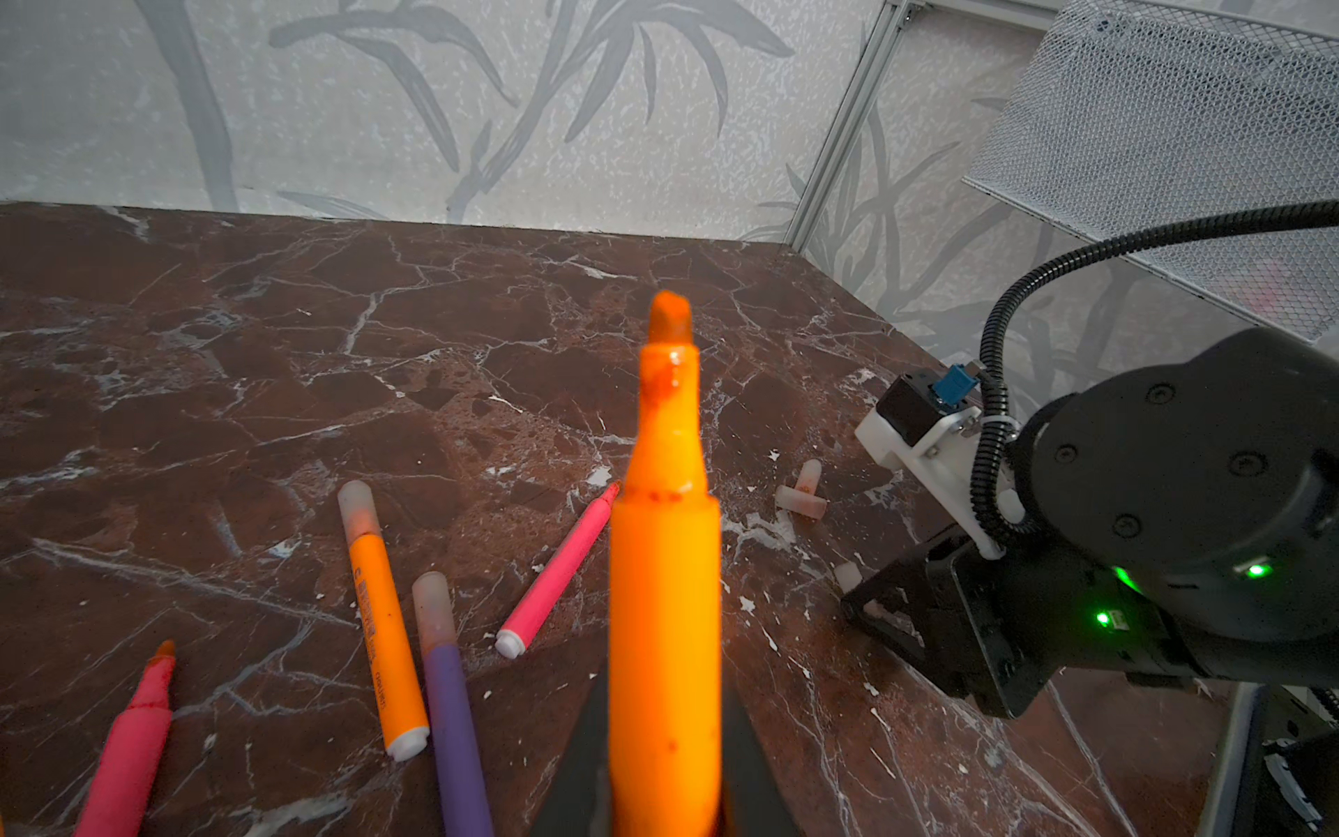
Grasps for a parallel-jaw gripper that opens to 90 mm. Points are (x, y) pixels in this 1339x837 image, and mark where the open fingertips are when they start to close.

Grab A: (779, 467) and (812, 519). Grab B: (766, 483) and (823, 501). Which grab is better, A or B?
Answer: B

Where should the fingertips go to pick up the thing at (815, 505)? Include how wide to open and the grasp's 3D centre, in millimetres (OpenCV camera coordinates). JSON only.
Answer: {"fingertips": [[773, 480], [840, 513]], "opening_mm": 57, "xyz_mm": [110, 59, 372]}

